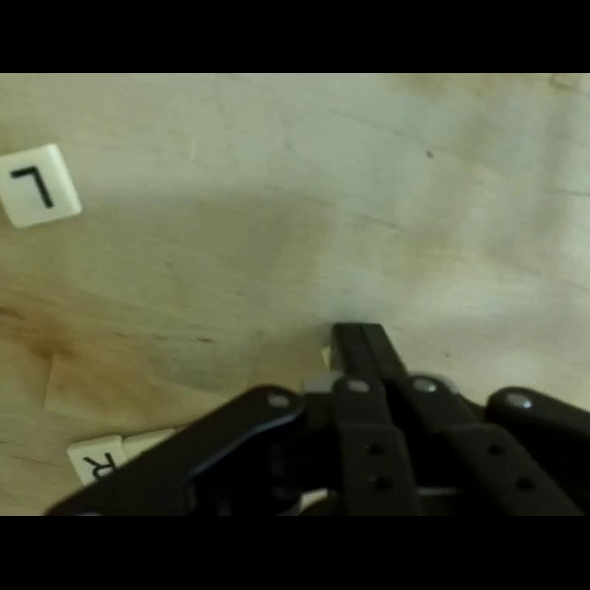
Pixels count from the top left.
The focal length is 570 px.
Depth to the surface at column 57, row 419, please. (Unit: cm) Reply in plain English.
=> About 18.2 cm from the camera.
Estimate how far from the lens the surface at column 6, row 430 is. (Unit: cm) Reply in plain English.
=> Its depth is about 18.3 cm.
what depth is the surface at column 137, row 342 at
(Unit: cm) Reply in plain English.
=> Approximately 17.1 cm.
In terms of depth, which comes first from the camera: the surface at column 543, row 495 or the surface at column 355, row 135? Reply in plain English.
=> It's the surface at column 543, row 495.
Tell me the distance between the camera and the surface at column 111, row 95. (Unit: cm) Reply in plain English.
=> Somewhere near 13.9 cm.
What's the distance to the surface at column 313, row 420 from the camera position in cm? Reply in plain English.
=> Somewhere near 12.4 cm.
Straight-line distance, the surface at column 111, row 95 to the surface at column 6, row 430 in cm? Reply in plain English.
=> The distance is about 11.6 cm.
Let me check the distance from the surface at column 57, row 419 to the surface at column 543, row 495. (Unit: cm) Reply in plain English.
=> Around 15.0 cm, point to point.
